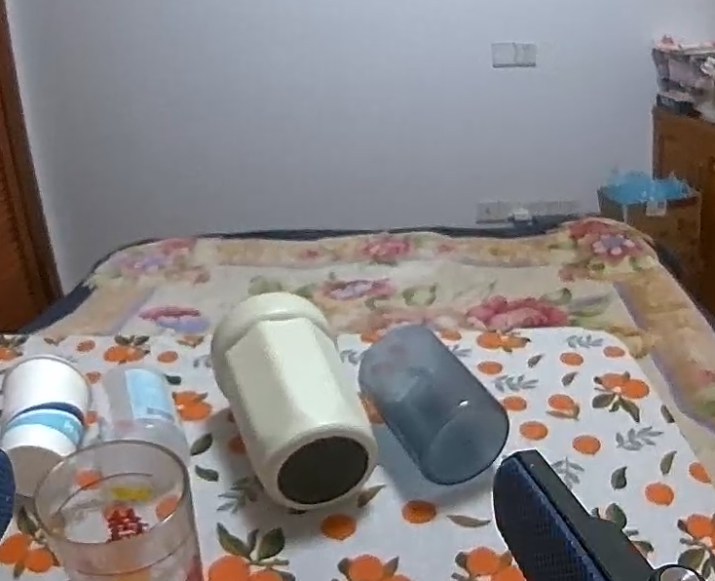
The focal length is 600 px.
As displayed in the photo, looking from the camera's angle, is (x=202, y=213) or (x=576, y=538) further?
(x=202, y=213)

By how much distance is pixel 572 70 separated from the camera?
2123mm

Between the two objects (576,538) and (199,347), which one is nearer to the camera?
(576,538)

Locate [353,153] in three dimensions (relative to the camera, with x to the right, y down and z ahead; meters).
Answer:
(-0.010, -0.523, 2.267)

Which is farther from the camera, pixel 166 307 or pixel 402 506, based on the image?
pixel 166 307

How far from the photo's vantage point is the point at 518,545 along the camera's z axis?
0.102 meters

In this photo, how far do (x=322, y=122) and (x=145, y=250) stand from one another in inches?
38.65

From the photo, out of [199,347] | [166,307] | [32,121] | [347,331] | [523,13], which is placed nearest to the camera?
[199,347]

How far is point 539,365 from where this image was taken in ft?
1.591

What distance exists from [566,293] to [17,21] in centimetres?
228.4

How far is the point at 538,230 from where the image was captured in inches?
60.93

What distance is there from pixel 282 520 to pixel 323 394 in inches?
3.21

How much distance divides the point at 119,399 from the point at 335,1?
6.611ft

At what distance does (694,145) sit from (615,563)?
7.189ft

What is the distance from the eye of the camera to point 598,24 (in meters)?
2.043

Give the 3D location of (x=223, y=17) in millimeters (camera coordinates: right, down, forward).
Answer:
(-474, -1029, 2047)

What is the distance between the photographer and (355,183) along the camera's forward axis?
231.5cm

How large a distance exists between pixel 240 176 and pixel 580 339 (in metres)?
1.968

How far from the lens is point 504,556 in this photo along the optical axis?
306 mm

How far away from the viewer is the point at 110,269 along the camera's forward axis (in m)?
1.430

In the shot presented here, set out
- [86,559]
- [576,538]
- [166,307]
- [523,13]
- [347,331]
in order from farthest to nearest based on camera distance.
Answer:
[523,13] → [166,307] → [347,331] → [86,559] → [576,538]

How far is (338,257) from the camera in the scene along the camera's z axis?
1460mm

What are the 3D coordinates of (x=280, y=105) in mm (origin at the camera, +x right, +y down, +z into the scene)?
(-281, -700, 2189)
